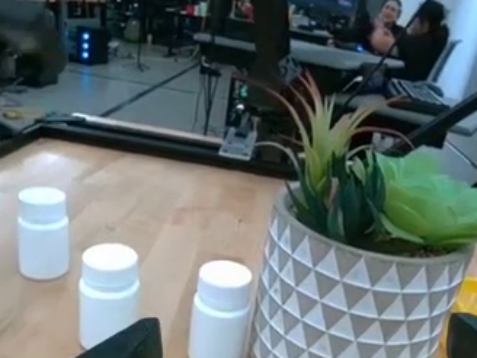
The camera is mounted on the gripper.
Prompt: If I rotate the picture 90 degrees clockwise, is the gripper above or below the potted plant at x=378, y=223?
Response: above

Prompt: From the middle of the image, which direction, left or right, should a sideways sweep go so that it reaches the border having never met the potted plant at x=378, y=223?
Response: left

